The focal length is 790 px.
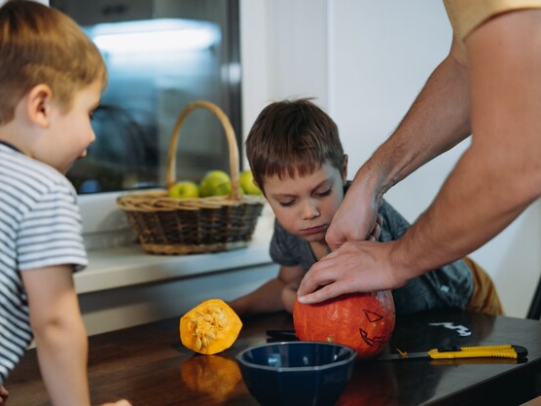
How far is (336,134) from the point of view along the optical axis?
171 cm

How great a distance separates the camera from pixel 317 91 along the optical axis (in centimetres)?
240

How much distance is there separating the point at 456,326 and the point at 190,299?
86 cm

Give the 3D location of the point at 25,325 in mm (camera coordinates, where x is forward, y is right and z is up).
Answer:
(970, -298, -149)

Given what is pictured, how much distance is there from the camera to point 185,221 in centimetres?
196

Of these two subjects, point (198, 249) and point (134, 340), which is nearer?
point (134, 340)

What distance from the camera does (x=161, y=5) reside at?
7.62 feet

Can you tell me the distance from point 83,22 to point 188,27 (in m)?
0.38

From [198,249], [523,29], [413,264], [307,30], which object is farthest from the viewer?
[307,30]

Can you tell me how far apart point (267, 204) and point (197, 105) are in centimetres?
48

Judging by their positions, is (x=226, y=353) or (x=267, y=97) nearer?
(x=226, y=353)

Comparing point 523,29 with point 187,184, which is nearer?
point 523,29

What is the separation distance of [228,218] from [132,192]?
1.30 feet

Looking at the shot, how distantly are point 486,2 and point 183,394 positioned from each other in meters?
0.67

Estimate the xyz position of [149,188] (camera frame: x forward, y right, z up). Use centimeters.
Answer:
(232, -35, 4)

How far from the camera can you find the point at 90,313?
1926 mm

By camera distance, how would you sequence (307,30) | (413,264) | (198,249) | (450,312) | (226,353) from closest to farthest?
(413,264)
(226,353)
(450,312)
(198,249)
(307,30)

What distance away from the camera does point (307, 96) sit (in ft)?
7.95

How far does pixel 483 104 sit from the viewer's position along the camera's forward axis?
2.93 feet

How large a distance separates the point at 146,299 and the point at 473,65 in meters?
1.32

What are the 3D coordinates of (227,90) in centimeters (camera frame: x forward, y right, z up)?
(251, -14, 36)

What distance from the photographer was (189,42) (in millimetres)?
2408

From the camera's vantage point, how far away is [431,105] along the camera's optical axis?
4.40 feet
